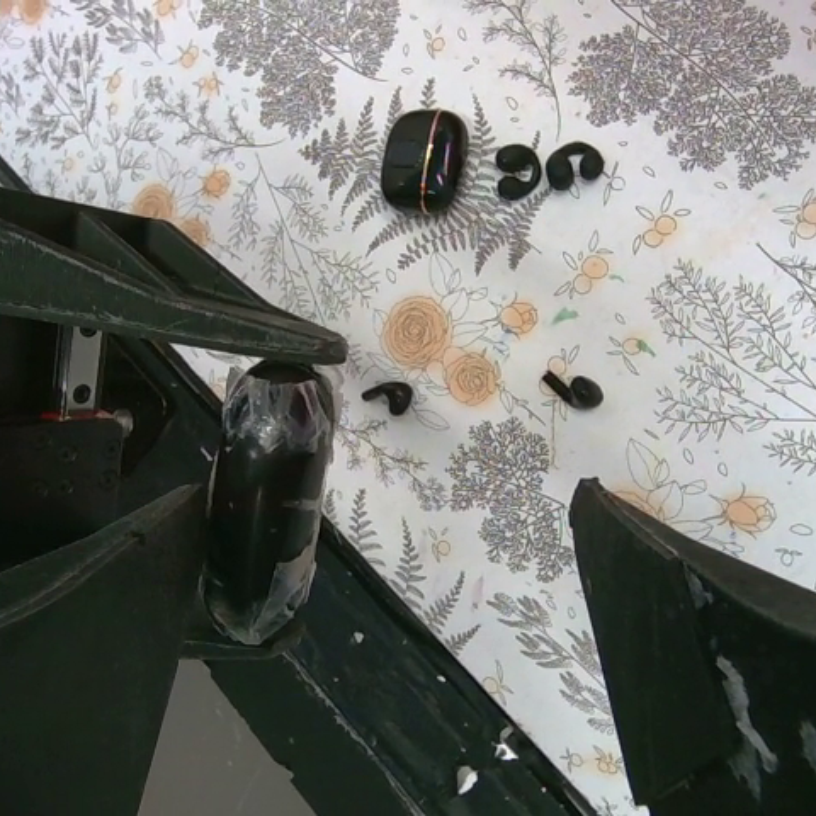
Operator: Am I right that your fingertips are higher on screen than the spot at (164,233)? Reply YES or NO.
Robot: NO.
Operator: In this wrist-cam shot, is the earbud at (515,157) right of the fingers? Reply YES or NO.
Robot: YES.
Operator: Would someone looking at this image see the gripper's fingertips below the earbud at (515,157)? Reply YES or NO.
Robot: YES.
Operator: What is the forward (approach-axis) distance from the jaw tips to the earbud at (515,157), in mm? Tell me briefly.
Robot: Looks like 232 millimetres.
